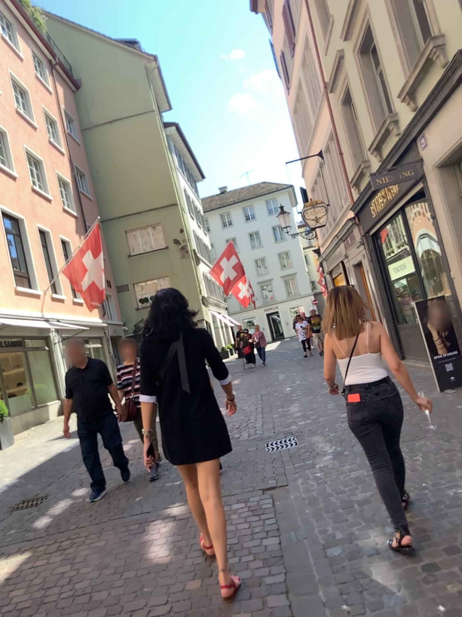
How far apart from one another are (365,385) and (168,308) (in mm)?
1252

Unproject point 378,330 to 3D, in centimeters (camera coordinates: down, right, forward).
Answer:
(14, 88, 307)

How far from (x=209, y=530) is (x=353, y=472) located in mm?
1882

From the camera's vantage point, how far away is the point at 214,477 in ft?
9.48

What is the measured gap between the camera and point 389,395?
301 cm

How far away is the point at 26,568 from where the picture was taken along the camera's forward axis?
3625 millimetres

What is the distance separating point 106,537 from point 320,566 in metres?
1.89

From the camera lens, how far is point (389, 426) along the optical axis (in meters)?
2.98

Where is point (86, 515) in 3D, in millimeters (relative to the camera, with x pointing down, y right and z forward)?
(1909, -1329, 4672)

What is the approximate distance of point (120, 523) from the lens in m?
4.28

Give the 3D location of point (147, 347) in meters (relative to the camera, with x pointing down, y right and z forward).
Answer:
(0.24, -0.50, 2.99)

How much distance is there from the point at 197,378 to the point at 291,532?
1.33 metres

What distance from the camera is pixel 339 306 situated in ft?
10.1

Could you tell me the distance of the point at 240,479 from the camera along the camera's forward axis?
4.75m

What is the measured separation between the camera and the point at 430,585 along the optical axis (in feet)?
7.84

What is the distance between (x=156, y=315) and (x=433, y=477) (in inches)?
94.9

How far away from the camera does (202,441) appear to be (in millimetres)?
2842
